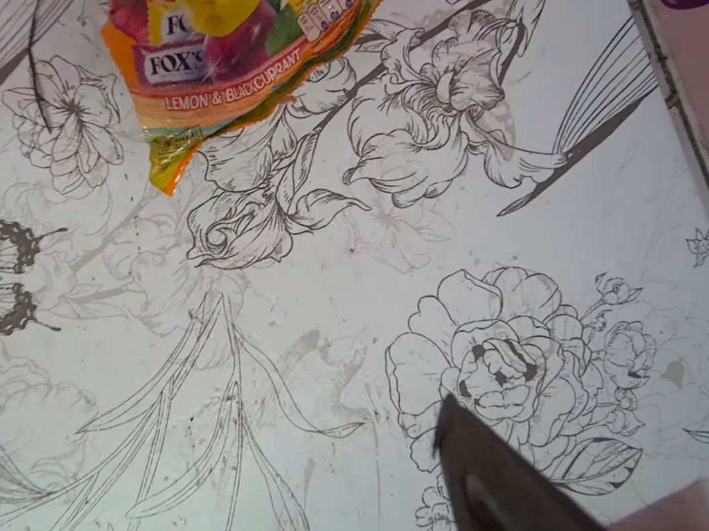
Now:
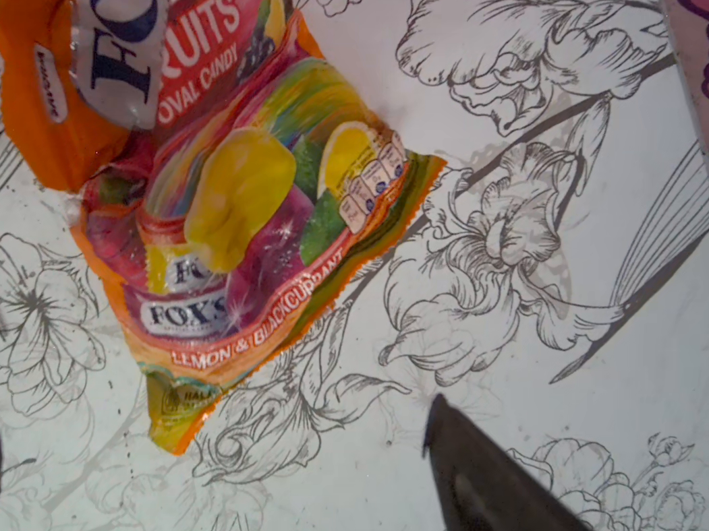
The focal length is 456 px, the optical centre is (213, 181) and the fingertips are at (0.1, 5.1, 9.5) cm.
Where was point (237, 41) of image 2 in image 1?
out of view
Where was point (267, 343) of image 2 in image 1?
[237, 104]
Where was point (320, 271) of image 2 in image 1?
[281, 62]
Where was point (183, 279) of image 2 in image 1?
[172, 31]
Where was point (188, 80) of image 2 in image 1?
out of view
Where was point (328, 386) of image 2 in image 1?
[299, 196]
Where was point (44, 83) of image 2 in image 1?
out of view
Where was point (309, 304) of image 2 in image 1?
[274, 91]
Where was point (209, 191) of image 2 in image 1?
out of view
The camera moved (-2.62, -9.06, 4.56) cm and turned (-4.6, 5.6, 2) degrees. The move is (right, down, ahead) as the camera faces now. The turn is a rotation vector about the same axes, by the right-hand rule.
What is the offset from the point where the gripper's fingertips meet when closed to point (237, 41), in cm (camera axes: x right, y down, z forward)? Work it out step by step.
In image 1: out of view, so can't triangulate
Depth ≈ 13.0 cm
Right of the camera ≈ 0.7 cm
Down from the camera ≈ -3.7 cm
Offset = (right, down, depth) - fingertips = (0.7, -3.7, 13.0) - (0.1, 5.1, 9.5) = (0.6, -8.8, 3.5) cm
Between the fingers? no
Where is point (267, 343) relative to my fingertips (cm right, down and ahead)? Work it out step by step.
In image 1: (237, 104)
Lens distortion: small
With the camera's turn undone = (237, 104) rotated by (4.6, -5.6, -2) degrees = (189, 66)
Parallax in y = 66 - 343 = -277 px
Pixels from centre = 66 - 181 = -115 px
Depth = (focal length * move down - pixels from centre * move ahead) / parallax = (456 * (-9.06) - (-115) * 4.56) / (-277) = (-4131.36 - (-524.4)) / (-277) = -3606.96 / (-277) = 13.0 cm
Right of the camera ≈ 1.5 cm
Down from the camera ≈ 4.3 cm
Offset = (right, down, depth) - fingertips = (1.5, 4.3, 13.0) - (0.1, 5.1, 9.5) = (1.4, -0.8, 3.5) cm
Between the fingers? no
